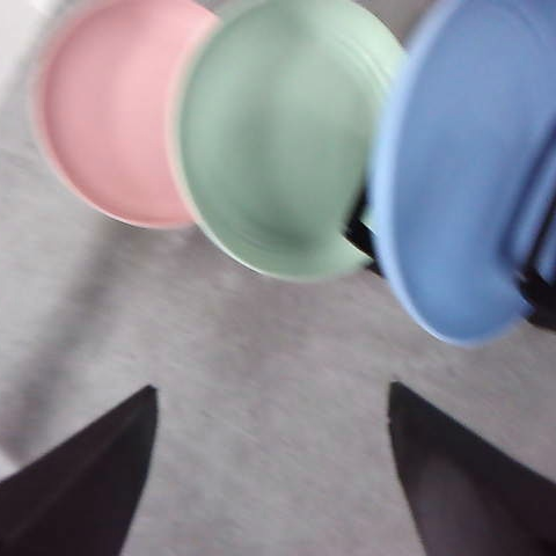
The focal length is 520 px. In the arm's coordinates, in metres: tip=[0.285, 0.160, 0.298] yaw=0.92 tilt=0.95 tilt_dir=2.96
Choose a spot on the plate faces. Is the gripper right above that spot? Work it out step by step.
Plate faces: at (290, 132)
Where the gripper would land: (498, 479)
Error right in the picture ~ -0.087 m
Error up in the picture ~ 0.240 m
Picture right, in the arm's axes = (cos(yaw), sin(yaw)) = (cos(0.92), sin(0.92)) = (0.606, 0.796)
Picture up, in the arm's axes = (-sin(yaw), cos(yaw)) = (-0.796, 0.606)
Move = error right * picture right + error up * picture up = -0.087 * (0.606, 0.796) + 0.240 * (-0.796, 0.606) = (-0.244, 0.076) m
New position = tip + move = (0.285, 0.160) + (-0.244, 0.076) = (0.041, 0.236) m
Length of the move = sqrt((-0.244)**2 + 0.076**2) = 0.256 m
Lined up (within 0.02 m)? 0.256 >= 0.02, so no
